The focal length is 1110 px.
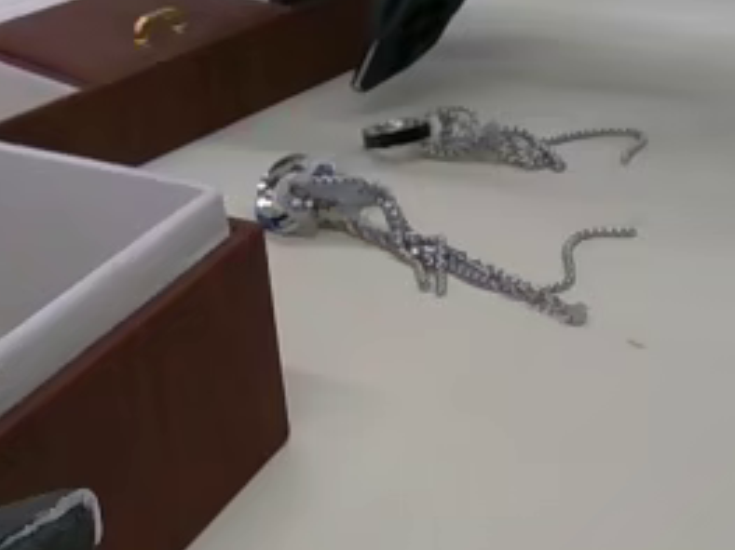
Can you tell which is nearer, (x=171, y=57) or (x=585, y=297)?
(x=585, y=297)

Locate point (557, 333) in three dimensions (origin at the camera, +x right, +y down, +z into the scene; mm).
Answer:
(44, 14, 253)

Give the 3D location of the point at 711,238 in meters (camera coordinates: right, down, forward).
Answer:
(0.090, -0.009, 0.287)

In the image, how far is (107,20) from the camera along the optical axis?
0.437m

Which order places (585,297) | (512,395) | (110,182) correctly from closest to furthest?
(110,182)
(512,395)
(585,297)

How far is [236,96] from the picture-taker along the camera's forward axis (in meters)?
0.380

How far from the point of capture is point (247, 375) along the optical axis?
20.5cm

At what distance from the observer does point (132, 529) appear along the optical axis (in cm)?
18.2

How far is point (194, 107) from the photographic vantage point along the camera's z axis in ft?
1.205

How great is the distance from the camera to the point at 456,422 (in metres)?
0.228

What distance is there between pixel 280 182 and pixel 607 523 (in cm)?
14.4

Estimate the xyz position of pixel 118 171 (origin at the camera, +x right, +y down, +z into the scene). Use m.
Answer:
(-0.044, -0.018, 0.200)

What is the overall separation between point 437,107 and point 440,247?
107 millimetres

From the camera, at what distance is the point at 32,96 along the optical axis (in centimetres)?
36.3

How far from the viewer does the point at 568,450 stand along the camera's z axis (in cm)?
21.6

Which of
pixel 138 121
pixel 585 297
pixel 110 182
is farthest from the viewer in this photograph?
pixel 138 121

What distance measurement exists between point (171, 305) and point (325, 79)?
0.242m

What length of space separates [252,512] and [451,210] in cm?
13.1

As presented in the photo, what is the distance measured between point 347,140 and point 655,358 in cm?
15.2

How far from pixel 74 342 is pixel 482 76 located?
0.260 metres

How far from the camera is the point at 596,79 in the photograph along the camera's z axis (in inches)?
15.37

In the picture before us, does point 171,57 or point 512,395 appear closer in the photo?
point 512,395

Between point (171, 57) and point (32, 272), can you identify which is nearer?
point (32, 272)
